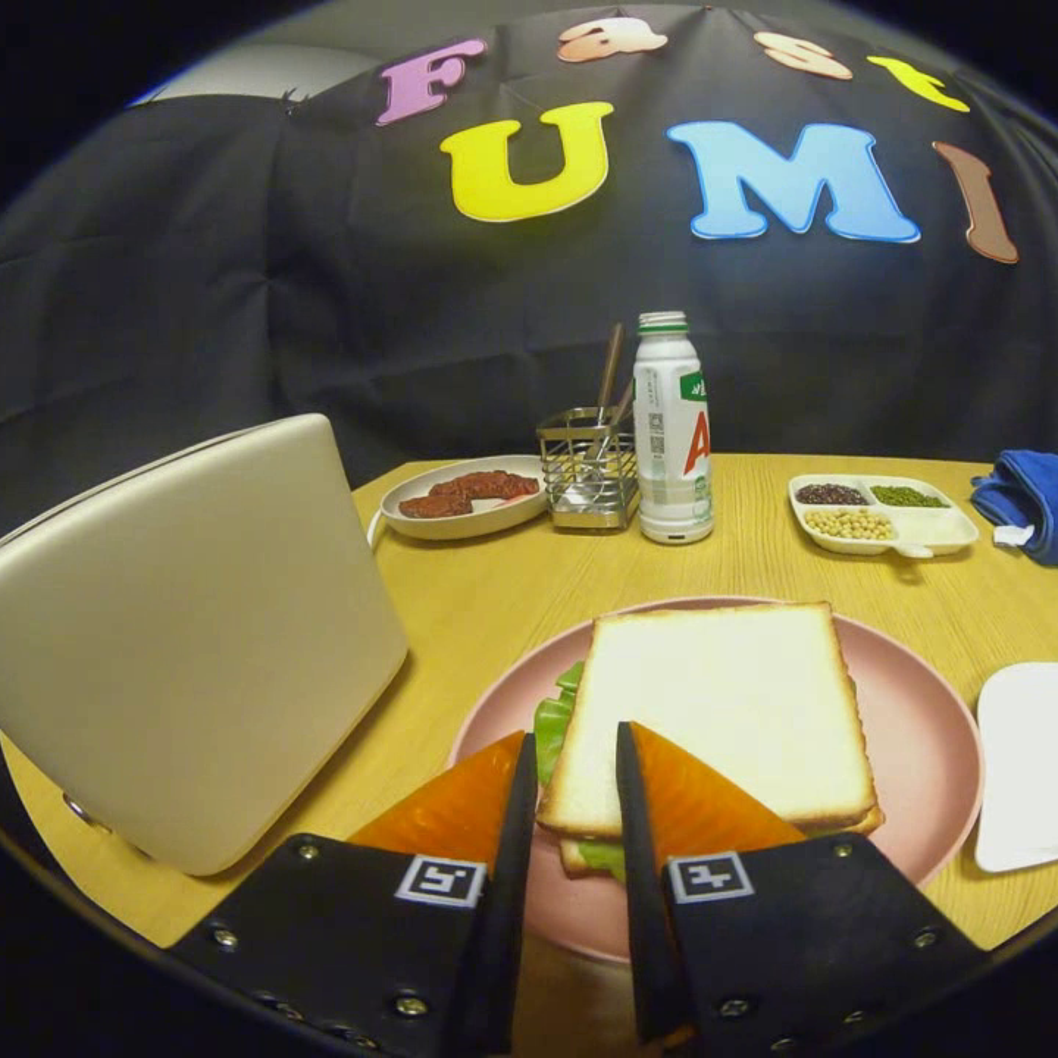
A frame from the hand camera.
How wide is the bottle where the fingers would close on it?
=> About 5.6 centimetres
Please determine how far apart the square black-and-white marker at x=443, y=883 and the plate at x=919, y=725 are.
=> About 19.9 centimetres
